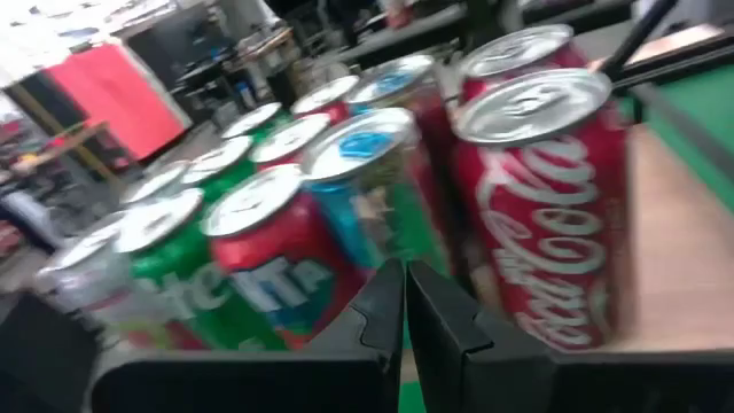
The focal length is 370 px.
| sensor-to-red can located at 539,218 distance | 0.13 m |
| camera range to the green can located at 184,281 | 0.20 m |
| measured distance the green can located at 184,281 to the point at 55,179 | 4.51 m |
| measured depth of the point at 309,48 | 4.92 m |
